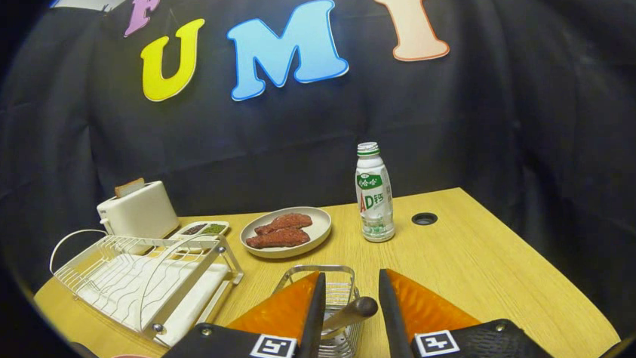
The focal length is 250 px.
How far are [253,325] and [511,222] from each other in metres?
0.814

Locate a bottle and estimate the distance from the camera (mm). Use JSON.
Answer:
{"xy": [374, 192], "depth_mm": 386}

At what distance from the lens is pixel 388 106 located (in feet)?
1.910

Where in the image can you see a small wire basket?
[334, 318]

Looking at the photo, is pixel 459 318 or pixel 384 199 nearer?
pixel 459 318

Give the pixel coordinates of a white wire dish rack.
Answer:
[140,281]

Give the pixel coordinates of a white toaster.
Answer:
[137,211]

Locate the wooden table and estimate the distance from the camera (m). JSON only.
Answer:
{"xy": [481, 257], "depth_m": 0.288}

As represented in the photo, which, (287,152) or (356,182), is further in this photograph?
(287,152)

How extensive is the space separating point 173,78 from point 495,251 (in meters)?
0.986

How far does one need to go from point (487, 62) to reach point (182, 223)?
3.505 ft

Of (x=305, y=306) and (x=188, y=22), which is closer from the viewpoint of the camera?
(x=305, y=306)

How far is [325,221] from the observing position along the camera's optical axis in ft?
1.684

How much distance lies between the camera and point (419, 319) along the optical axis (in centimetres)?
7.9

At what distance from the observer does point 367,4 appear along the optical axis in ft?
1.698

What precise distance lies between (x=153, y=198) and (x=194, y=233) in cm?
16.0

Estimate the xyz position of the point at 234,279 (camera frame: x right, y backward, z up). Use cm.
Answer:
(-14.3, -36.0, -18.7)

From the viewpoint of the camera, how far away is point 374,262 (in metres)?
0.355

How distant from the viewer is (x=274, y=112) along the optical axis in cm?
63.6

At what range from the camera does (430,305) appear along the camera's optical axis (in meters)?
0.088

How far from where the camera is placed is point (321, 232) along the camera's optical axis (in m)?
0.482

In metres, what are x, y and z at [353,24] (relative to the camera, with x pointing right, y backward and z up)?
(0.079, -0.541, 0.479)
